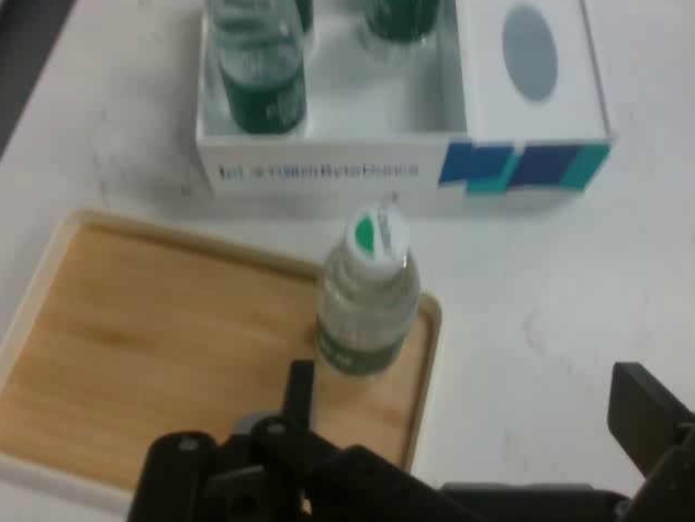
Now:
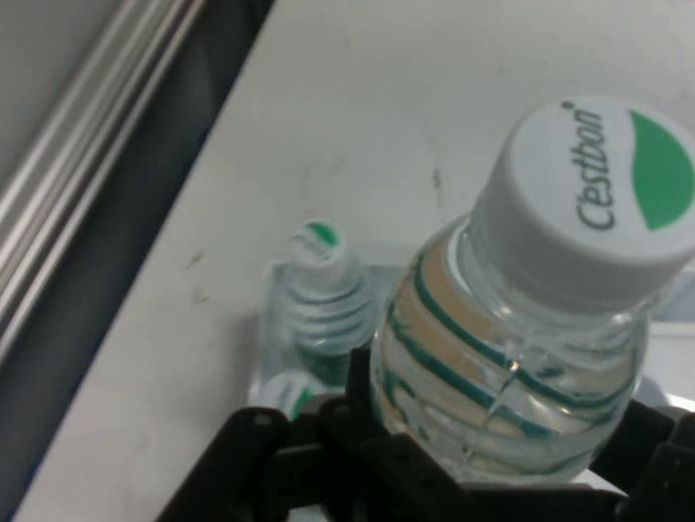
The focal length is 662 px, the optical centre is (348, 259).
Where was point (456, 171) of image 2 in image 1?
out of view
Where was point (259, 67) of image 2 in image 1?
out of view
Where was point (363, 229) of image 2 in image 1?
out of view
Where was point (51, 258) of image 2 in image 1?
out of view
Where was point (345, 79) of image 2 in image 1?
out of view
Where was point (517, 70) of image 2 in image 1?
out of view
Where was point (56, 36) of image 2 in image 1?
out of view
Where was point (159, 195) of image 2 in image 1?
out of view
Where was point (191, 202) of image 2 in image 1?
out of view
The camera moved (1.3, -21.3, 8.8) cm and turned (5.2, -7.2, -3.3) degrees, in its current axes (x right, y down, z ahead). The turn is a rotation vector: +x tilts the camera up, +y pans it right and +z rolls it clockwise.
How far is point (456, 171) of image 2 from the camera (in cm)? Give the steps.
Same point in image 1: out of view, so can't triangulate
Depth by eye ≈ 59.3 cm
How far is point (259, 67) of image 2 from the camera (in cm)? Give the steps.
Same point in image 1: out of view, so can't triangulate
Depth by eye ≈ 65.6 cm
